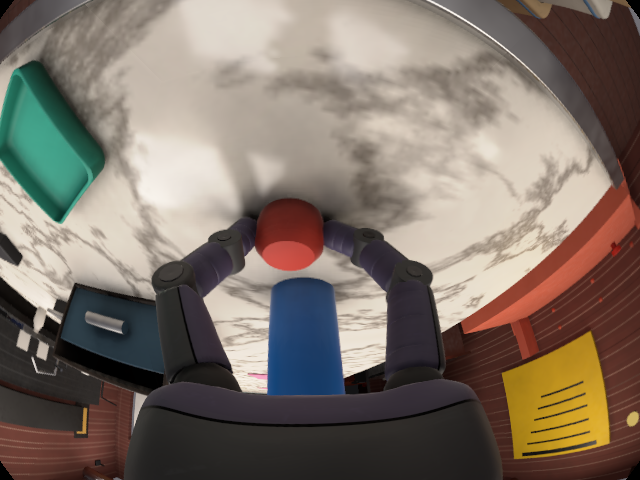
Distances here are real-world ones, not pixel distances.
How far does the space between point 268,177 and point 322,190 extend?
0.03m

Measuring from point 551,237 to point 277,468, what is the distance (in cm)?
31.6

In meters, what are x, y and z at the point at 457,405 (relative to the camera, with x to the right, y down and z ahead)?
(0.027, 0.033, 0.033)

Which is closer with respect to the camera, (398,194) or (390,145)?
(390,145)

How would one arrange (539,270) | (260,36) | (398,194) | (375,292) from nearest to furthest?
(260,36), (398,194), (375,292), (539,270)

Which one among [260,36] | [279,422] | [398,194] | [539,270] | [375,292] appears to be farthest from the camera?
[539,270]

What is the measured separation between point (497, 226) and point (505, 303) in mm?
1951

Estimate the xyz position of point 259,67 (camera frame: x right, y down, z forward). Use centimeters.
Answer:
(-2.3, -6.7, 7.2)

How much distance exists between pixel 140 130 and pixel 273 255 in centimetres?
9.7

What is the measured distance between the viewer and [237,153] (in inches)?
4.00

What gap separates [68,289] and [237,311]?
325 mm

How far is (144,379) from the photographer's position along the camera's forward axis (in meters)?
0.28

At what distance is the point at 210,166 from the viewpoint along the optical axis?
0.10 meters

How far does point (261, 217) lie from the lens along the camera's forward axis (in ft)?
0.41

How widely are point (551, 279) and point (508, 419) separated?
2.46 metres

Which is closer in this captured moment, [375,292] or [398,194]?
[398,194]

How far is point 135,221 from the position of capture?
0.13 meters

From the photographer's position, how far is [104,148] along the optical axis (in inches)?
3.27

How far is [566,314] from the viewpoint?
4.908 feet

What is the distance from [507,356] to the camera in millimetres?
2227

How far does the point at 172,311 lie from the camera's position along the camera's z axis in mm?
64

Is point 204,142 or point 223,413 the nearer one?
point 223,413

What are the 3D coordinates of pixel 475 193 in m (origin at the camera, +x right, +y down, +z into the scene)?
(0.101, -0.030, 0.128)
